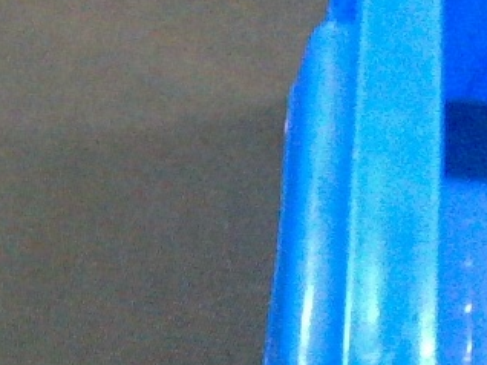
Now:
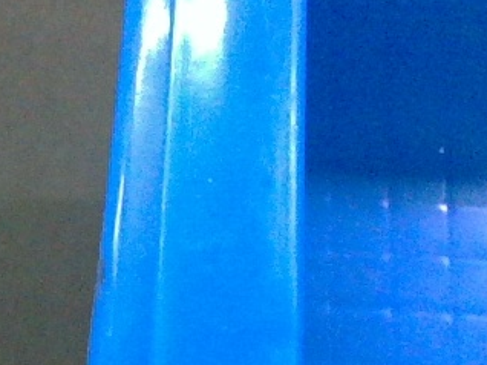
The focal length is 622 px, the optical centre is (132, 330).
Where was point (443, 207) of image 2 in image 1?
out of view
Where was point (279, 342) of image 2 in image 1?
moved
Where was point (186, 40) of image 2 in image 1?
moved
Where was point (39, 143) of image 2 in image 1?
[37, 198]
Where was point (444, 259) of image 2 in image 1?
out of view
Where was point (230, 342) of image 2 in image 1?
moved
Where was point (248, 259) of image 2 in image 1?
moved
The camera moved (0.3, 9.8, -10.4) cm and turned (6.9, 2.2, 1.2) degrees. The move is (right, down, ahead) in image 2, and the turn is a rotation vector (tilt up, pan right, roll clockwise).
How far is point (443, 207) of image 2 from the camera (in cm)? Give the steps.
In image 1: out of view, so can't triangulate
Depth ≈ 24.0 cm
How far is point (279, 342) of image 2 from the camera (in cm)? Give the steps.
In image 1: it moved, so can't triangulate
Depth ≈ 6.3 cm
